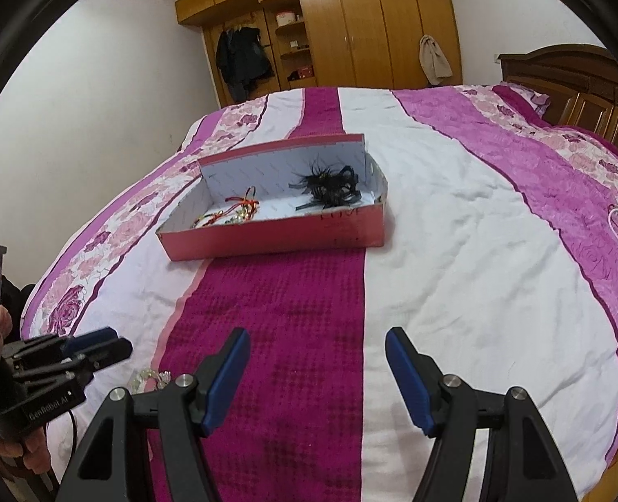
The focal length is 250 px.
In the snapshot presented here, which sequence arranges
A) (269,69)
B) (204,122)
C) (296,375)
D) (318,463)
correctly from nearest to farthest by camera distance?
(318,463), (296,375), (204,122), (269,69)

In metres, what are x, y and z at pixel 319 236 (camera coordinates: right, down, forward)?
(0.011, -0.014, 0.249)

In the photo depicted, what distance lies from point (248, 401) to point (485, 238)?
10.81 inches

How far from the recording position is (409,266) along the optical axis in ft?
0.71

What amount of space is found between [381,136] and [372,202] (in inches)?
14.45

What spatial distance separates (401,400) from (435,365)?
71 millimetres

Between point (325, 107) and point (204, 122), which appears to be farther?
point (204, 122)

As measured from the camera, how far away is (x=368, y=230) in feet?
0.80

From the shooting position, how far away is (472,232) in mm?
237

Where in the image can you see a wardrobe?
(357, 33)

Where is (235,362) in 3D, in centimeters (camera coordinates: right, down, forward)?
(-3.1, 4.5, 9.2)

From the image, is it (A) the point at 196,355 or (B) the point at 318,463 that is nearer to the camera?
(B) the point at 318,463

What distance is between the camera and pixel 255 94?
2.71 m

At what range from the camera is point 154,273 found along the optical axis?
0.28m

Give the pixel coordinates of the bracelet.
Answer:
(147, 378)

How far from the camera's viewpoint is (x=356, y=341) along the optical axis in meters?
0.17

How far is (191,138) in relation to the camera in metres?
1.12

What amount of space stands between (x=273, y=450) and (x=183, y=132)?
283.1 cm

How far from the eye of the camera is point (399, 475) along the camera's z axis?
90 millimetres
